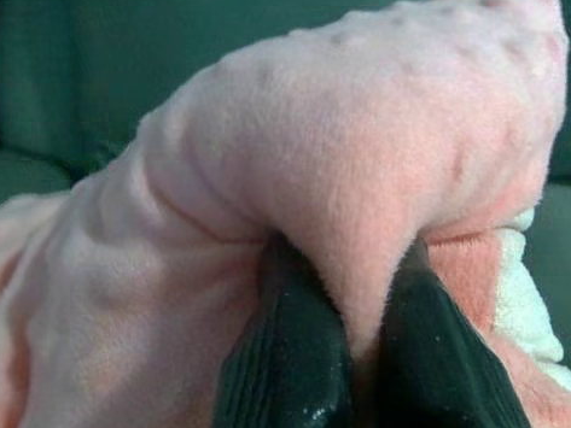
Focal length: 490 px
Depth-wise, of the surface at (419, 273) and the surface at (16, 396), the nearer is the surface at (419, 273).
Seen from the camera, the surface at (421, 345) lies at a depth of six centimetres.
Looking through the camera, the surface at (168, 203) is about ten centimetres away.
Seen from the camera, the surface at (274, 144) lies at a depth of eight centimetres.
Looking through the camera, the surface at (555, 84) is about eleven centimetres away.
